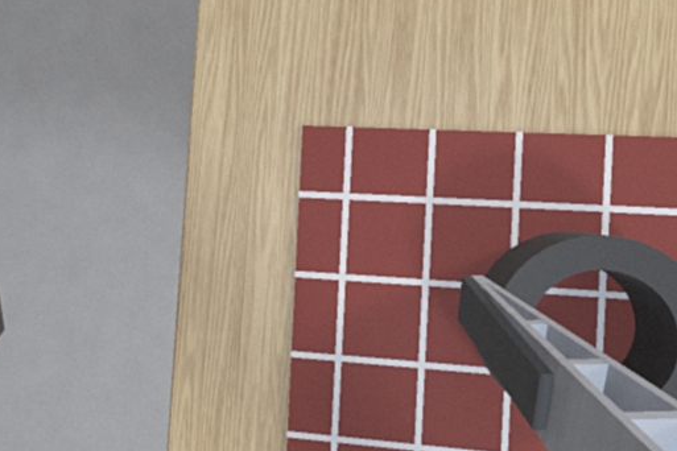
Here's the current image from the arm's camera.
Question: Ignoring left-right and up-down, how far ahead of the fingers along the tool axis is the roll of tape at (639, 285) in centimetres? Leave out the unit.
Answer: 16.6

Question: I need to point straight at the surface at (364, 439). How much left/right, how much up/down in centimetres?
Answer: right by 7.9, then down by 19.6

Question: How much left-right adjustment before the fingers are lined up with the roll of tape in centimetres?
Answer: right by 22.1

